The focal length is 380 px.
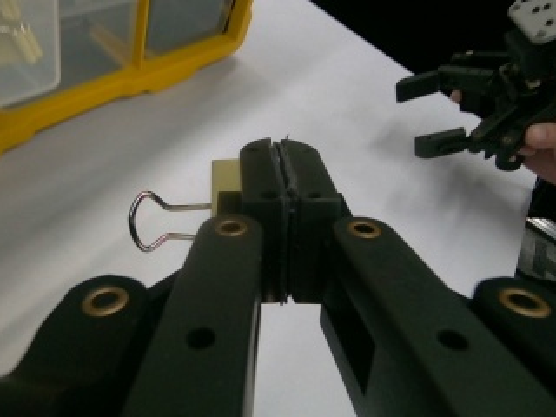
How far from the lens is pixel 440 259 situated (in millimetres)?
350

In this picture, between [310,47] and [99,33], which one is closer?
[99,33]

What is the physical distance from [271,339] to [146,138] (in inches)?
7.27

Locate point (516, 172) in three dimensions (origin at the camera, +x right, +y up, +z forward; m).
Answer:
(0.303, 0.046, 0.502)

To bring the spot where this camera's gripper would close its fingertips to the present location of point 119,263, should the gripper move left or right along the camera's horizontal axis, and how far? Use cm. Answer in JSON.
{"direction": "left", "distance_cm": 9.8}

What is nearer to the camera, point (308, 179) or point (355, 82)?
point (308, 179)

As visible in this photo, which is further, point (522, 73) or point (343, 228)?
point (522, 73)

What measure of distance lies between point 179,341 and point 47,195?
0.771ft

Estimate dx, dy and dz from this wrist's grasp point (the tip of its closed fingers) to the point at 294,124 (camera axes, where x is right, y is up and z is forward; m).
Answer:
(0.019, 0.081, 0.277)

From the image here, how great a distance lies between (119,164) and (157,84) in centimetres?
9.4

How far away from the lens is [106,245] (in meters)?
0.236

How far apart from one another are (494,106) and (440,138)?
90 mm

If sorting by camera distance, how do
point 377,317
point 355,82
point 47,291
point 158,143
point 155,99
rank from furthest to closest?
1. point 355,82
2. point 155,99
3. point 158,143
4. point 47,291
5. point 377,317

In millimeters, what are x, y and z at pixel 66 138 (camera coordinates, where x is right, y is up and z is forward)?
(-159, 53, 271)

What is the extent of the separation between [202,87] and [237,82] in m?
0.043

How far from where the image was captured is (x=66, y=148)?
0.266 m

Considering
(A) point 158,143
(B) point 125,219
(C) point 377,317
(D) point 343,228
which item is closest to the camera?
(C) point 377,317

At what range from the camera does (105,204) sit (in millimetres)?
253

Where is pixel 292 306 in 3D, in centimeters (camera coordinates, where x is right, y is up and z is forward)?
(1.0, -6.8, 26.4)

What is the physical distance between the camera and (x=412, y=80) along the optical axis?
39.0 centimetres

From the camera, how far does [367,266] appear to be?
0.234 feet

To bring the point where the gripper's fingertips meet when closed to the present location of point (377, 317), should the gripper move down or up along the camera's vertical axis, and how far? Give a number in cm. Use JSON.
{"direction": "down", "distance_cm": 2.3}

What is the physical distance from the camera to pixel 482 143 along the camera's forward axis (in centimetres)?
33.0

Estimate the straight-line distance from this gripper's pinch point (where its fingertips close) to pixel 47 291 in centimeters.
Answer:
17.2

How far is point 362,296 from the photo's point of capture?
0.069 metres

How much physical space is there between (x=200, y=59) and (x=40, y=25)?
0.250m

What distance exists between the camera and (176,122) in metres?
0.323
